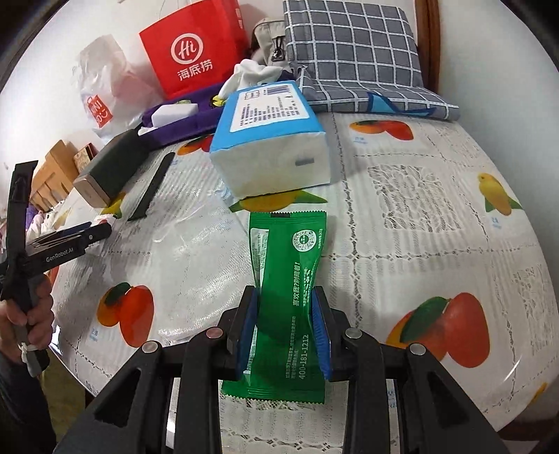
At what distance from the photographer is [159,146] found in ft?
0.977

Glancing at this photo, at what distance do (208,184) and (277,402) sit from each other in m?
0.205

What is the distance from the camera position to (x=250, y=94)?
0.205 m

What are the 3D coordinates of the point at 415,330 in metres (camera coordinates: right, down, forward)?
(0.078, 0.055, 0.102)

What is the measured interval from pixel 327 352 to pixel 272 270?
0.217ft

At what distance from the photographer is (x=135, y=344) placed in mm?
122

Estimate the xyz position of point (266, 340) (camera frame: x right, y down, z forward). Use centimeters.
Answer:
(-0.9, 5.4, 10.3)

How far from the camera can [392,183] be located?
17.0 cm

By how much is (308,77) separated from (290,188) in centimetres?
25.2

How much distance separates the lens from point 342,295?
124 millimetres

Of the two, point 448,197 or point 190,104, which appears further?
point 190,104

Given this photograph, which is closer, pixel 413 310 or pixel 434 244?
pixel 413 310

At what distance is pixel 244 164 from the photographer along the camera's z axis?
0.156 m

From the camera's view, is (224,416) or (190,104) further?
(190,104)

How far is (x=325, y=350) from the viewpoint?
7.2cm

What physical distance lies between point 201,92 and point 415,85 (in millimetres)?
473

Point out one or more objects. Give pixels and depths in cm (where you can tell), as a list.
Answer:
- green packet (290,279): 12.2 cm
- checked cushion (349,45)

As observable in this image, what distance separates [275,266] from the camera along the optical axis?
128 millimetres
